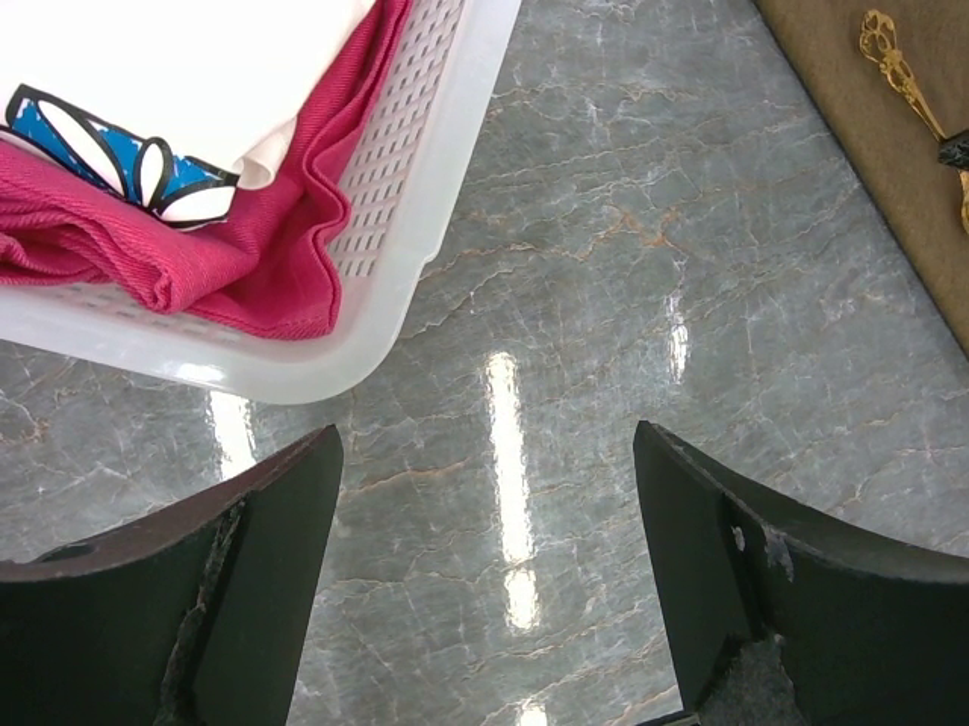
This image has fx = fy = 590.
quick check: the gold spoon @ x=880, y=41 left or right of the tool tip
Right
Give me the side offset to the white plastic basket @ x=405, y=173, measured from the fingertips. Roughly is fine. Say it as you would aloud.
Three centimetres to the left
State whether the pink cloth @ x=258, y=273 appears left or right of the gripper.
Left
Distance from the jaw tips to the white plastic basket @ x=405, y=173 along the approach axis? Roughly is fine. Say it as you would aloud.
Eleven centimetres
